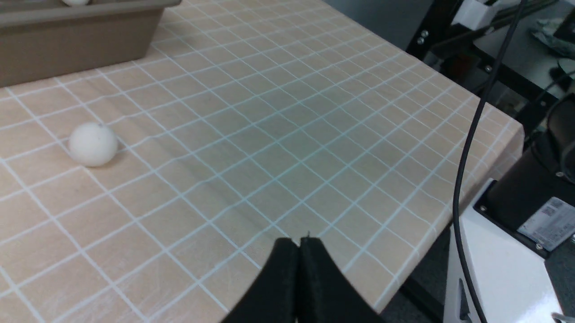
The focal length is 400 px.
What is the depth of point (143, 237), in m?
0.33
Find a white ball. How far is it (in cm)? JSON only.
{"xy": [92, 144], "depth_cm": 34.6}
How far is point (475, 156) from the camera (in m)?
0.59
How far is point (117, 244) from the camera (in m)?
0.32
